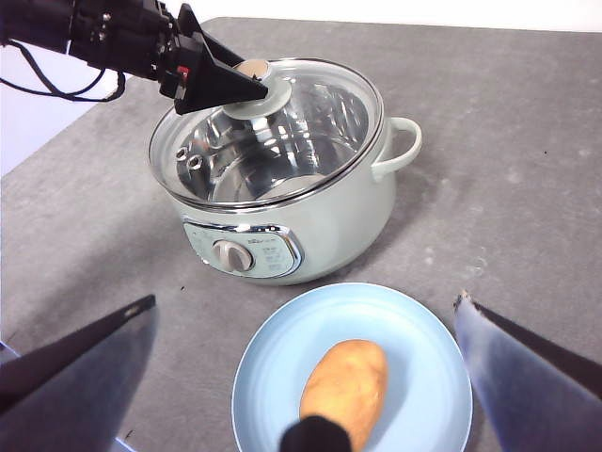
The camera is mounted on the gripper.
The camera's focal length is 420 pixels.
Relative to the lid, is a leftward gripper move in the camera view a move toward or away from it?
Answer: toward
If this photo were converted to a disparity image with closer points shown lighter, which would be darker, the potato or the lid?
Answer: the lid
